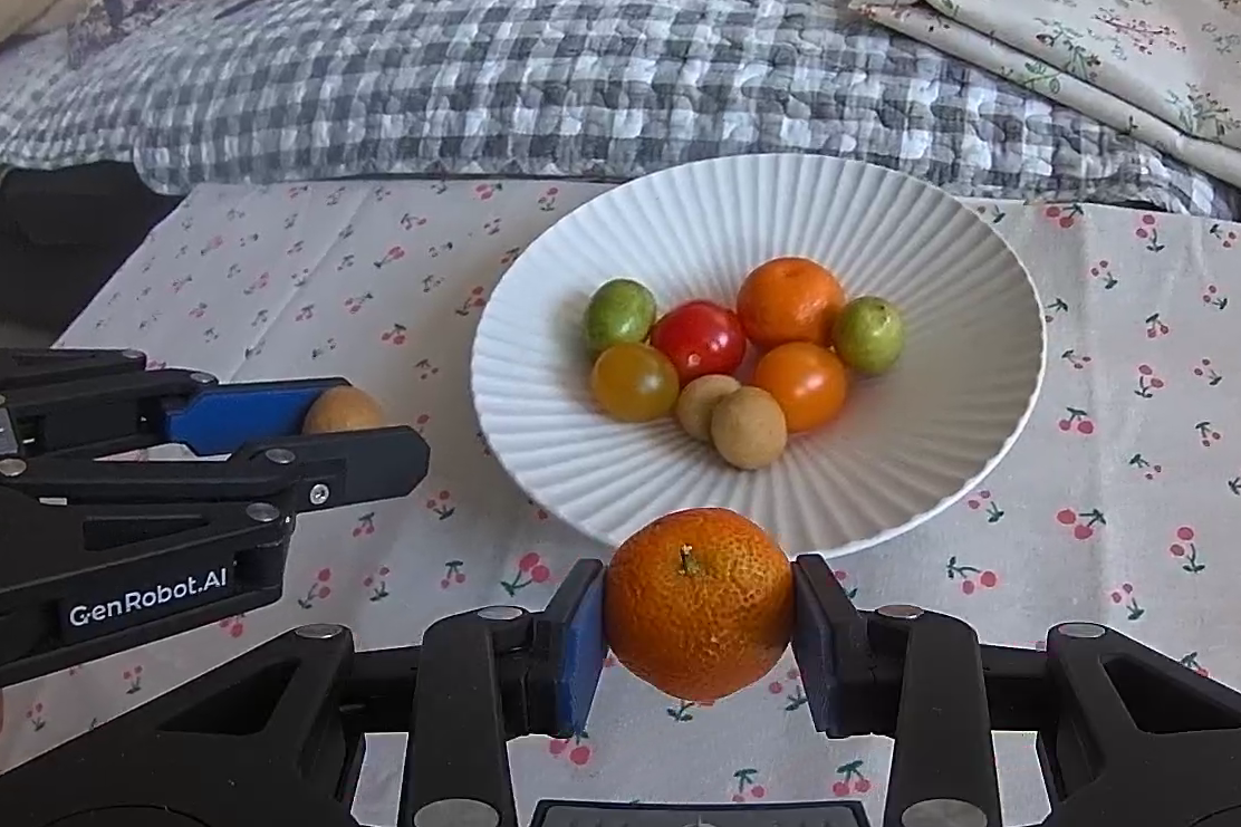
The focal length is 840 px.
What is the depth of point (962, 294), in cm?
32.1
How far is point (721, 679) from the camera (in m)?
0.12
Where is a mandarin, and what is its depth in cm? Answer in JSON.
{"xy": [698, 594], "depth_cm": 12.5}
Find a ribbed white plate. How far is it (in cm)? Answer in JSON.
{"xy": [921, 433], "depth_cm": 28.5}
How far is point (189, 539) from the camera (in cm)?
12.7
